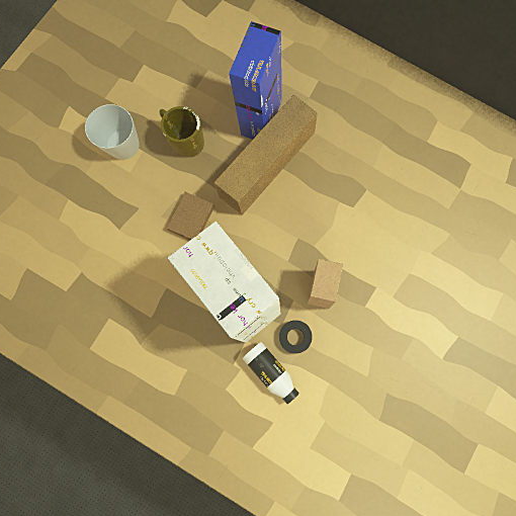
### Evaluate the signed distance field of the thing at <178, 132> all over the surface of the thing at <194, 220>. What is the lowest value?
~7.9 centimeters.

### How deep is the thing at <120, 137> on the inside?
~7.2 centimeters.

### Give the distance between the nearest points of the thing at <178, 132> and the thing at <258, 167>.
~9.0 centimeters.

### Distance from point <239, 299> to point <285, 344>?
~24.3 centimeters.

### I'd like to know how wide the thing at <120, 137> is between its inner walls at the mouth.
~8.8 centimeters.

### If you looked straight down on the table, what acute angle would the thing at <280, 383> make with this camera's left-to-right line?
~50°.

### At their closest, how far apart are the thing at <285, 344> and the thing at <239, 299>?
~2.1 centimeters.

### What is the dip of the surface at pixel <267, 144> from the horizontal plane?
~0°.

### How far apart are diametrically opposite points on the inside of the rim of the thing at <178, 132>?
~6.4 centimeters.

